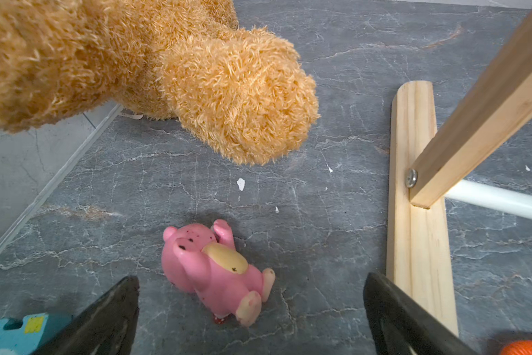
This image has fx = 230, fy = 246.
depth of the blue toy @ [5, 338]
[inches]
About 4.7 inches

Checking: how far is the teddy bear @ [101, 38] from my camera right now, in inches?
About 4.6 inches

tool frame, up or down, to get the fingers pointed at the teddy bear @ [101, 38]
Up

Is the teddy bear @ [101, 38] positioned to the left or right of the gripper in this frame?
Left

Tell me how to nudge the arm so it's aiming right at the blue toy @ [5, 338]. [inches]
Left 5.1 inches, then down 1.7 inches

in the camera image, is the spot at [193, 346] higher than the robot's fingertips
No

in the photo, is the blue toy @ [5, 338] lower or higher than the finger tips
Lower

